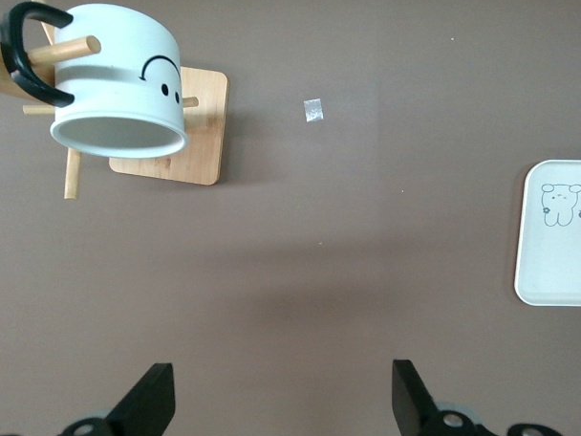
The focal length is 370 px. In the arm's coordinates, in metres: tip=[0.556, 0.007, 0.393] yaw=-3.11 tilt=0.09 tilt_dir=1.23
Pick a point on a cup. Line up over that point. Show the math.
Cup: pixel (119, 81)
Where the gripper would land: (310, 225)
Gap right in the image ≈ -0.120 m
Gap up in the image ≈ 0.148 m
Image right, in the arm's axes = (cos(yaw), sin(yaw)) = (cos(-3.11), sin(-3.11)) = (-1.000, -0.032)
Image up, in the arm's axes = (-sin(yaw), cos(yaw)) = (0.032, -1.000)
Move = gap right × image right + gap up × image up = -0.120 × (-1.000, -0.032) + 0.148 × (0.032, -1.000) = (0.125, -0.144) m
Target = tip + move = (0.556, 0.007) + (0.125, -0.144) = (0.681, -0.137) m
Length of the move = √(0.125² + (-0.144)²) = 0.191 m
Lined up already (within 0.02 m)? 0.191 ≥ 0.02, so no
